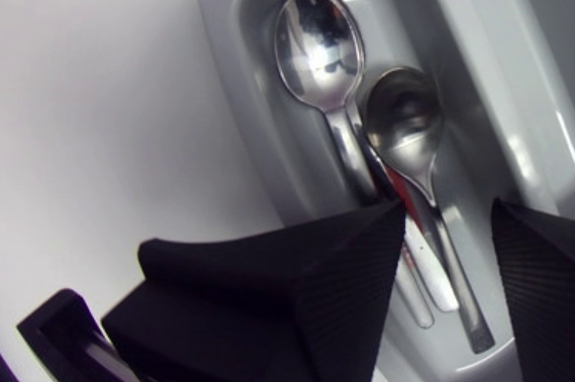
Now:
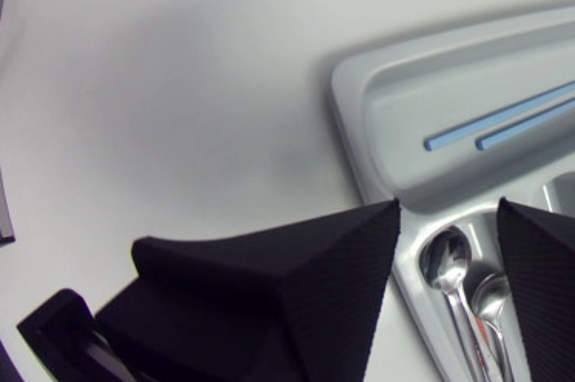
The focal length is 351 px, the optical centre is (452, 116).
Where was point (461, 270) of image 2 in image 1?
[343, 65]
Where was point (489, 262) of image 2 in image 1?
[400, 62]
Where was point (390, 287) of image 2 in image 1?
[242, 102]
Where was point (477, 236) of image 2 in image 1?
[377, 19]
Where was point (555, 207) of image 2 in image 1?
out of view
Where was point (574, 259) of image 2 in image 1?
on the gripper
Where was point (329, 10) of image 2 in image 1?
out of view
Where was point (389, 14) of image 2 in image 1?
out of view
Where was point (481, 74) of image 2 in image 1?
out of view
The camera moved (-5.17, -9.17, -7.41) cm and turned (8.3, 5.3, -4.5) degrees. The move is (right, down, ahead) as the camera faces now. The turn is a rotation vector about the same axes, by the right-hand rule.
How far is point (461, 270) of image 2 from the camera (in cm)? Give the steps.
In image 1: (343, 65)
Lens distortion: too large to triangulate
Estimated depth ≈ 18.6 cm
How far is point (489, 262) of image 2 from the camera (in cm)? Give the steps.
In image 1: (400, 62)
Lens distortion: too large to triangulate
Estimated depth ≈ 19.8 cm
